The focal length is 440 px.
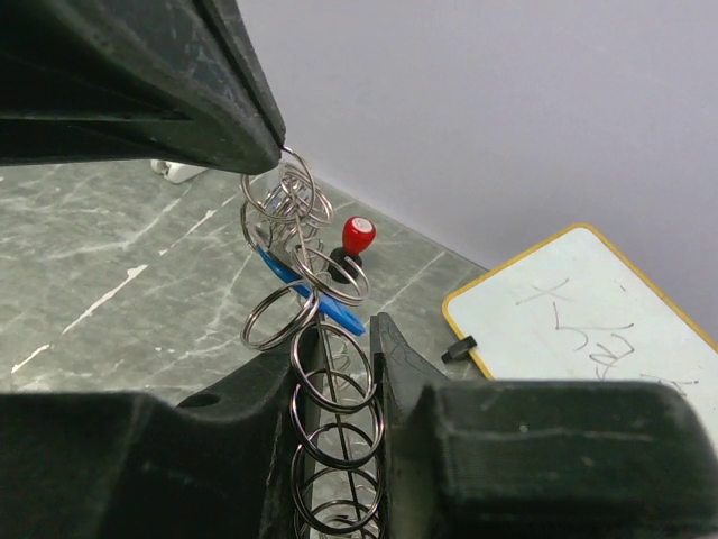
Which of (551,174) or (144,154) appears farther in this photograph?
(551,174)

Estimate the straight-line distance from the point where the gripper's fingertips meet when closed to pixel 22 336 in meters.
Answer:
0.337

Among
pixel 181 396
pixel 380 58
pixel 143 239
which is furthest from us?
pixel 380 58

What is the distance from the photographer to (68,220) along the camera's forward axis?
1.437 feet

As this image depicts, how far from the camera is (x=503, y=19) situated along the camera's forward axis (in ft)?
1.571

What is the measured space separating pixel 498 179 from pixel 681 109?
0.679 feet

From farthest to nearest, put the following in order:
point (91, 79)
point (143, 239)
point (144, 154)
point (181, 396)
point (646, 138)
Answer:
point (646, 138) > point (143, 239) > point (181, 396) > point (144, 154) > point (91, 79)

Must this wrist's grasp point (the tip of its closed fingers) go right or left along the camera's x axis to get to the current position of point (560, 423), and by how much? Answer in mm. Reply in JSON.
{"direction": "right", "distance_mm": 17}

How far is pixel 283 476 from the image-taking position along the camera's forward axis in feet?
0.209

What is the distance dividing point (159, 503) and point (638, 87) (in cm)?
57.4

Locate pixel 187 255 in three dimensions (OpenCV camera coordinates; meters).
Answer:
(-0.189, -0.012, 0.463)

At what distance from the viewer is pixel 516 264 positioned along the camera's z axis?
1.701ft

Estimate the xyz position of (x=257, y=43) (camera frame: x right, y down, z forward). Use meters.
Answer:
(-0.148, -0.300, 0.589)

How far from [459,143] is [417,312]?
0.752ft

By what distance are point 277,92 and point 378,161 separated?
0.172 metres

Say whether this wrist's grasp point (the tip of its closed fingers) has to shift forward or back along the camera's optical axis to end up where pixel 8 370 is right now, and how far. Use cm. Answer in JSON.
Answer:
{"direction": "forward", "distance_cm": 17.7}

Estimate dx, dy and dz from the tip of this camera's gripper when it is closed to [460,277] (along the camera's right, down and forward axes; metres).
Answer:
(0.131, -0.001, 0.457)

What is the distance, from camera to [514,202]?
59.4 centimetres

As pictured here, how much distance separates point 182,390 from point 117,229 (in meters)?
0.196

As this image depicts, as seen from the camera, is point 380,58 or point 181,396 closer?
point 181,396

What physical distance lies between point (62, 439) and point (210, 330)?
0.403 meters

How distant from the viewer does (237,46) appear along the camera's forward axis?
0.260 ft

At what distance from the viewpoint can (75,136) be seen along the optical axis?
90mm

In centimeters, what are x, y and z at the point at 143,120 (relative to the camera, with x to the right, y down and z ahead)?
(-4.2, -2.7, 8.2)

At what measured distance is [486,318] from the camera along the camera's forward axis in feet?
1.614

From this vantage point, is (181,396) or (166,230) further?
(166,230)

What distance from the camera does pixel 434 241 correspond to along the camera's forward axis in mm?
674
